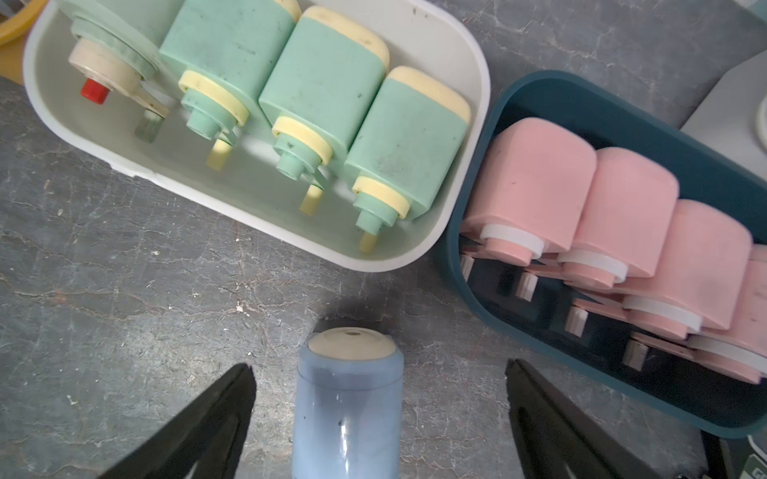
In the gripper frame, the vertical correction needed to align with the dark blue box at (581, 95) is 0.084 metres up.
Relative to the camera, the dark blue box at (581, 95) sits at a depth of 0.182 metres.
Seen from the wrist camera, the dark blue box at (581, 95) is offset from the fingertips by 0.137 metres to the right.
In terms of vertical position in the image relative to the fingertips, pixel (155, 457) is further down.
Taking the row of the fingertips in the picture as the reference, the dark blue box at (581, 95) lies above it.
